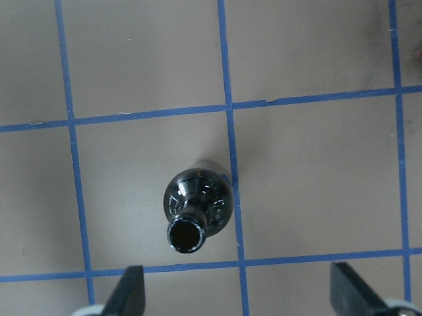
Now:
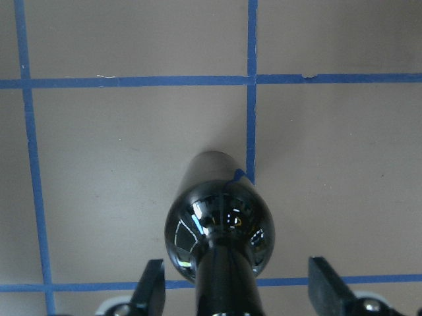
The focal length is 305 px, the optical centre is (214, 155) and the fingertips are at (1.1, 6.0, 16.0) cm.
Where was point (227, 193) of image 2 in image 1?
[202, 176]
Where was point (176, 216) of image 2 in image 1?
[168, 195]
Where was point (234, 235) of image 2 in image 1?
[203, 198]
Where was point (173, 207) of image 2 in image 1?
[166, 190]
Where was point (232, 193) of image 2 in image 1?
[206, 177]
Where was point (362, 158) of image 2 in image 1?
[319, 158]
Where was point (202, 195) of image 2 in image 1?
[185, 178]
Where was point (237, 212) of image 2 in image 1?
[208, 188]
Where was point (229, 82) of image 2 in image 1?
[213, 110]
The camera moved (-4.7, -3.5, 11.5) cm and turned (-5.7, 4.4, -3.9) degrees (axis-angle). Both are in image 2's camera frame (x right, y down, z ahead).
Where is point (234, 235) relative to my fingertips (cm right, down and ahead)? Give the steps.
Match in image 1: (203, 198)
Lens distortion: small
Corrected for the turn = (203, 198) rotated by (5.7, -4.4, 3.9) degrees = (178, 166)
Shift in y = 166 - 235 = -69 px
Pixels from centre = 166 - 155 = 11 px
Depth = (focal length * move down - pixels from centre * move ahead) / shift = (305 * (-3.5) - 11 * 11.5) / (-69) = (-1067.5 - 126.5) / (-69) = -1194 / (-69) = 17.3 cm
Right of the camera = (x - centre x) * depth / focal length = (234 - 214) * 17.3 / 305 = 1.1 cm
Down from the camera = (y - centre y) * depth / focal length = (235 - 155) * 17.3 / 305 = 4.5 cm
Offset = (right, down, depth) - fingertips = (1.1, 4.5, 17.3) - (1.1, 6.0, 16.0) = (0.0, -1.5, 1.3) cm
Between the fingers? no
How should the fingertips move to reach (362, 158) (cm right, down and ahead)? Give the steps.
Match in image 1: (319, 158)
Lens distortion: small
Corrected for the turn = (319, 158) rotated by (5.7, -4.4, 3.9) degrees = (294, 134)
Shift in x = 294 - 362 = -68 px
Pixels from centre = 294 - 214 = 80 px
Depth = (focal length * move right - pixels from centre * move ahead) / shift = (305 * (-4.7) - 80 * 11.5) / (-68) = (-1433.5 - 920) / (-68) = -2353.5 / (-68) = 34.6 cm
Right of the camera = (x - centre x) * depth / focal length = (362 - 214) * 34.6 / 305 = 16.8 cm
Down from the camera = (y - centre y) * depth / focal length = (158 - 155) * 34.6 / 305 = 0.3 cm
Offset = (right, down, depth) - fingertips = (16.8, 0.3, 34.6) - (1.1, 6.0, 16.0) = (15.7, -5.7, 18.6) cm
Between the fingers? no
